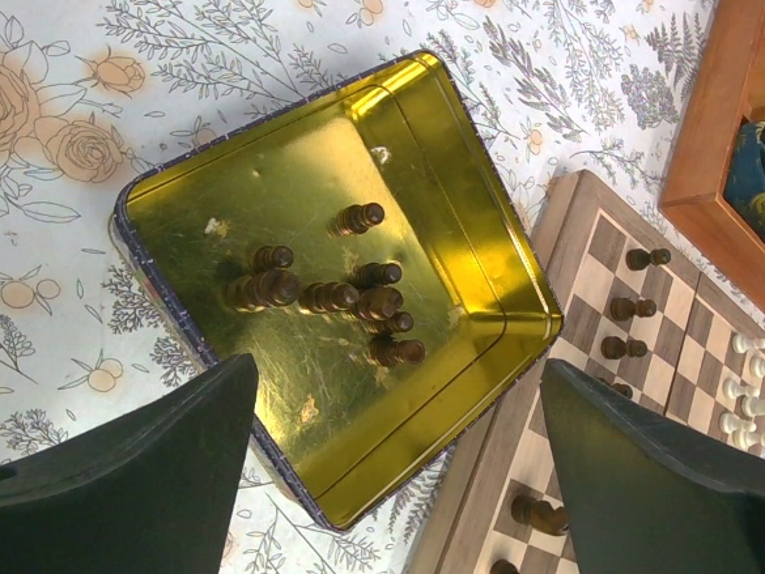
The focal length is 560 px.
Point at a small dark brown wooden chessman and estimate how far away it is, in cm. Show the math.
Position in the image: (640, 259)
Edges: (625, 259), (670, 259)
Span in the image = 670 − 625 = 45 px
True span ≈ 2.8 cm
Depth = focal length × true span ÷ span in the image = 560 × 2.8 ÷ 45 = 34.8 cm
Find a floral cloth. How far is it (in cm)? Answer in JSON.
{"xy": [38, 85], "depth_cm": 23.2}
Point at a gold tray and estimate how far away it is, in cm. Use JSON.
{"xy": [377, 144], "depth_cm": 30.8}
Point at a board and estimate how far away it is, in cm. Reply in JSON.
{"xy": [589, 229], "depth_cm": 37.1}
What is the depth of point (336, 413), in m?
0.290
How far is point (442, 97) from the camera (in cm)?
27.9
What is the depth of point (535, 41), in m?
0.386
